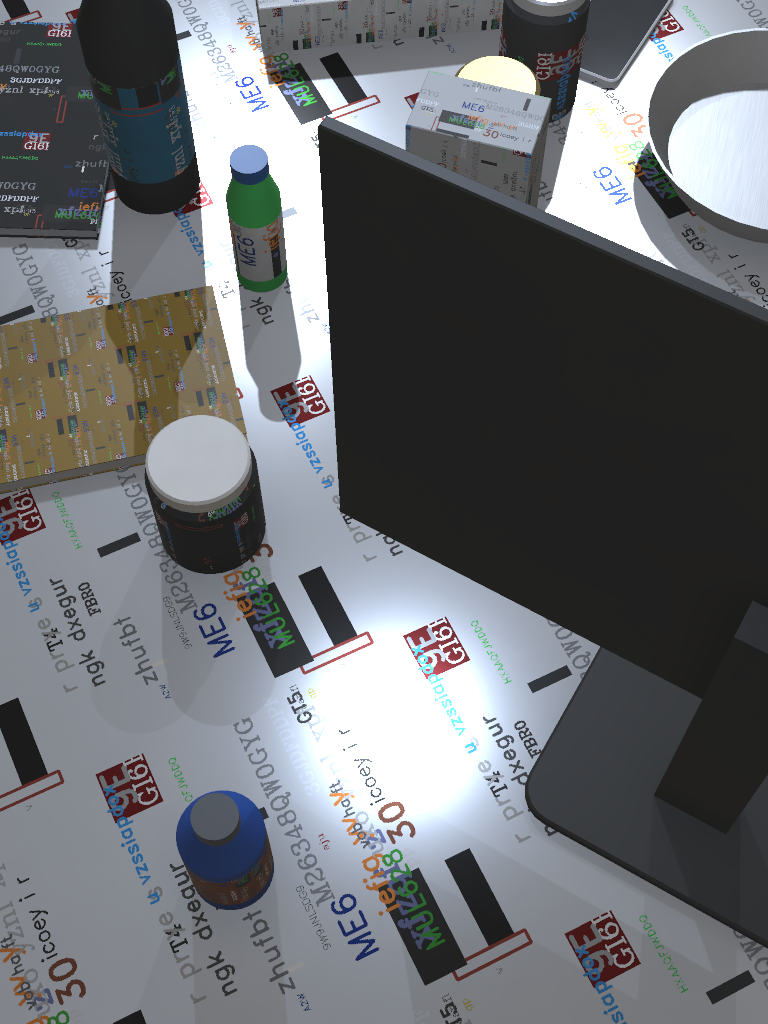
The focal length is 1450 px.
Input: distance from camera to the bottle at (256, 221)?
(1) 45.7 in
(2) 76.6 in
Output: 1
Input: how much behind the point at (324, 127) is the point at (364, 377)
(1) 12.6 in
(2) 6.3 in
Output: 2
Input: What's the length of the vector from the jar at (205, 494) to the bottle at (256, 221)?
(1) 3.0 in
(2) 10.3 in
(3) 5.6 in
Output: 2
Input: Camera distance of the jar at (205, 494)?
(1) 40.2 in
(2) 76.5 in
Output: 1
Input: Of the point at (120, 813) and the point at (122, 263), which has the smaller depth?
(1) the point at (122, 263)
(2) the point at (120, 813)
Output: 2
